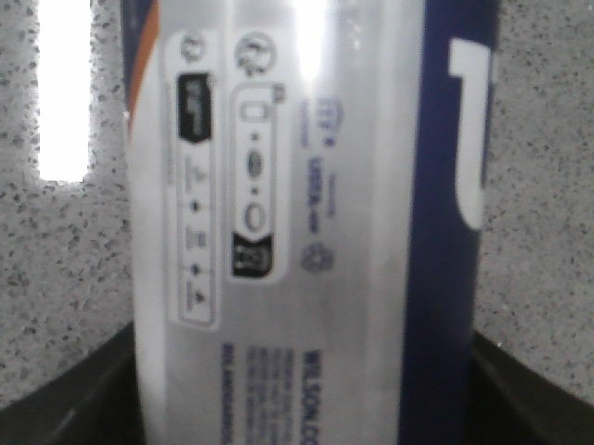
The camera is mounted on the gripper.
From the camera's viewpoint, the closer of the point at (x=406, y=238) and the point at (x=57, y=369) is the point at (x=406, y=238).
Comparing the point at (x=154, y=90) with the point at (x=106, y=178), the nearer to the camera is the point at (x=154, y=90).
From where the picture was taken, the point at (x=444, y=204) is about 6 centimeters away.
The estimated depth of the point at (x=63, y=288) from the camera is 15 centimeters.
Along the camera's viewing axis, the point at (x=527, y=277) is 20 centimeters out.
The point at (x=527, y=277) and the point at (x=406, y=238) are 16 centimeters apart.
